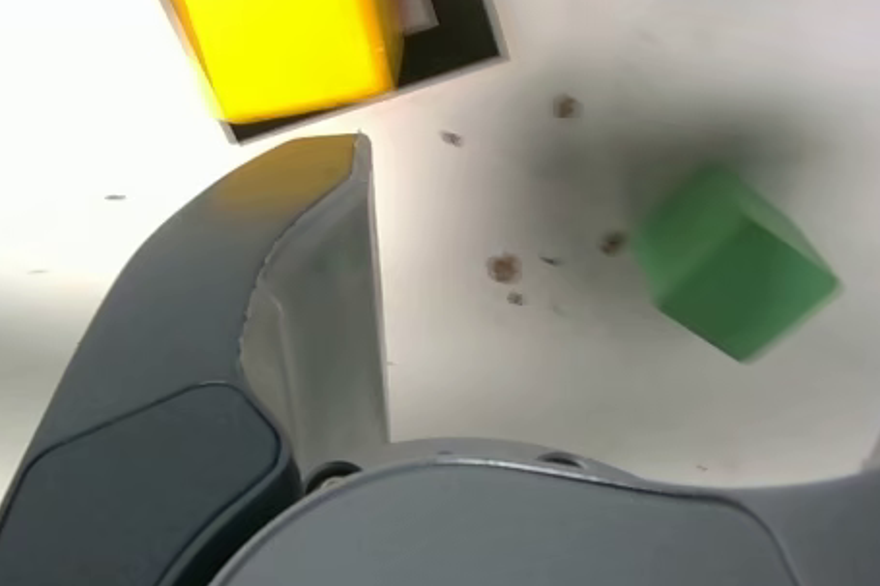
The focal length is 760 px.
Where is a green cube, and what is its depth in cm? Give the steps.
Pixel: (735, 273)
Opposite edges: (662, 202), (788, 327)
Apparent size = √((788 - 662)² + (327 - 202)²) = 177 px
True size ≈ 5.6 cm
Depth = focal length · true size / apparent size = 760 · 5.6 / 177 = 24.0 cm
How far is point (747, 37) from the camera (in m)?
0.23
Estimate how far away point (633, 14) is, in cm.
23.0
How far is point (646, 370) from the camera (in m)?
0.30
